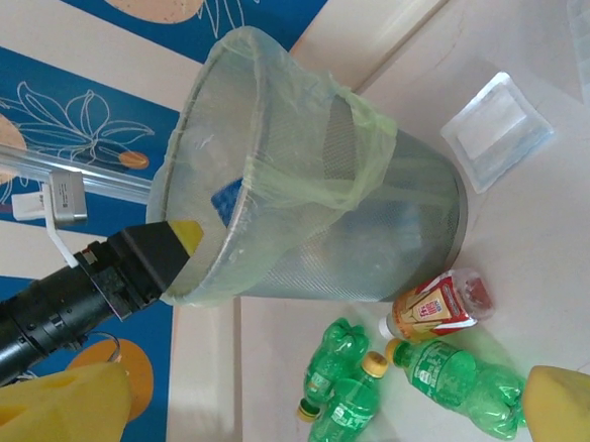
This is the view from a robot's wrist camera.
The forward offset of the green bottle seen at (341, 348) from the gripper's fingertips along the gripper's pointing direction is 13.2 inches.
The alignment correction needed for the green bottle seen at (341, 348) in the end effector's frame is 0.9 inches to the right and 11.4 inches down.
